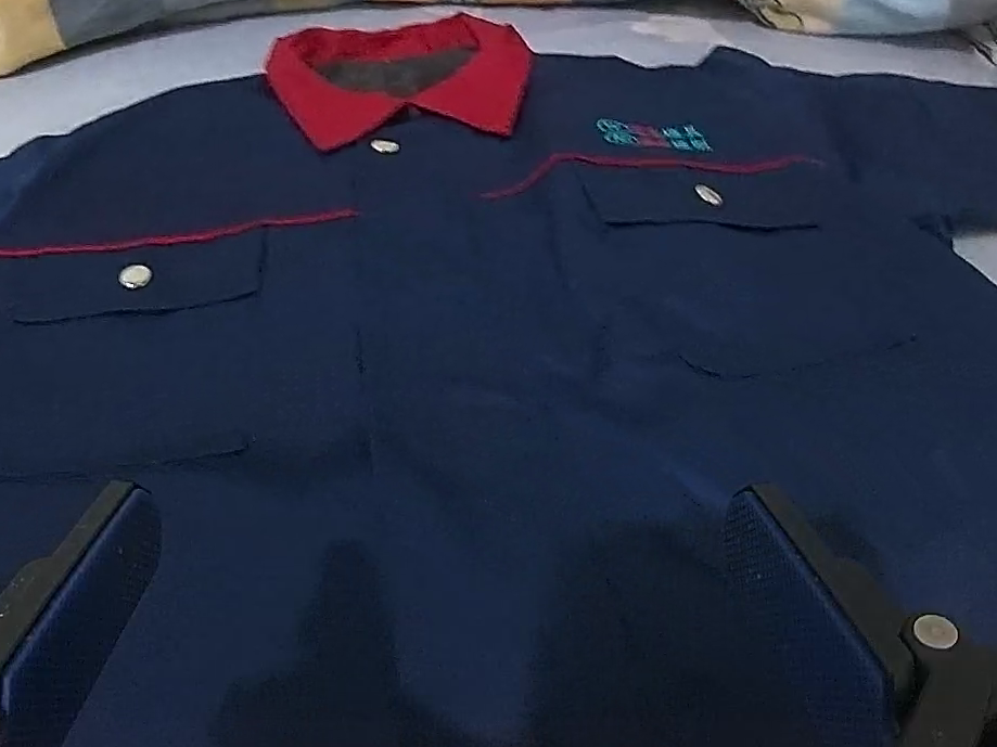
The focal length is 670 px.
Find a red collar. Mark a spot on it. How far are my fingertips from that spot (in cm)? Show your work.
Where the fingertips would meet: pixel (445, 468), depth ≈ 13.1 cm
Red collar: pixel (483, 93), depth ≈ 39.3 cm
Ahead = object depth - fingertip depth = 39.3 - 13.1 = 26.2 cm
Right of the fingertips ≈ 2.2 cm
Down from the fingertips ≈ -15.8 cm
Distance = √(ahead² + right² + down²) = √(26.2² + 2.2² + (-15.8)²) = 30.7 cm
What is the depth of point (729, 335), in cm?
23.9
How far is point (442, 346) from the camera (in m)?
0.244
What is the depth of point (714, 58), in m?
0.455
